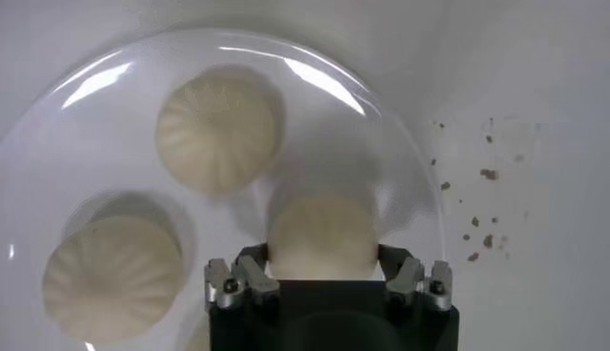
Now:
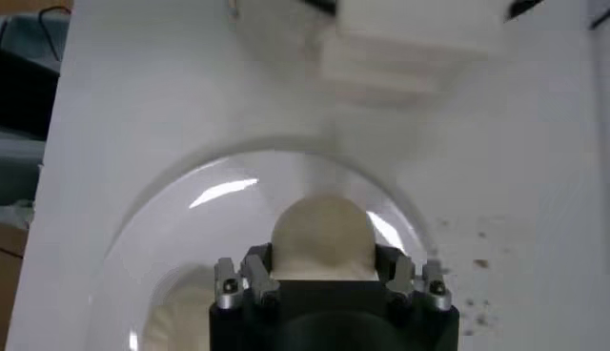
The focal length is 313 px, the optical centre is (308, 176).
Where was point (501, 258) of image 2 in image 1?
[513, 166]
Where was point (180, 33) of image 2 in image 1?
out of view
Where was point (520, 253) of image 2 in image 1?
[535, 159]
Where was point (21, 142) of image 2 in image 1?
out of view
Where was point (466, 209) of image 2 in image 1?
[470, 107]
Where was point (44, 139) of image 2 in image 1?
out of view
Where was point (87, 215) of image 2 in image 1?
out of view
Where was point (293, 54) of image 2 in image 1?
out of view
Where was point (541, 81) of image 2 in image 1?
out of view
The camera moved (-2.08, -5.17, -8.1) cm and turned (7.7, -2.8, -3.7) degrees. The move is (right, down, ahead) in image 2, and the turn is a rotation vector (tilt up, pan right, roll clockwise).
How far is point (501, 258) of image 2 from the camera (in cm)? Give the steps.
In image 1: (513, 166)
Lens distortion: small
Corrected for the turn = (513, 166) rotated by (-7.7, 2.8, 3.7) degrees = (536, 223)
Shift in x = 536 - 501 = 35 px
Pixels from centre = 536 - 308 = 228 px
Depth = (focal length * move right - pixels from centre * move ahead) / shift = (313 * (-2.08) - 228 * (-8.1)) / 35 = (-651.04 - (-1846.8)) / 35 = 1195.76 / 35 = 34.2 cm
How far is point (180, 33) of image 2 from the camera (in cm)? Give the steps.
In image 1: out of view, so can't triangulate
Estimated depth ~ 34.9 cm
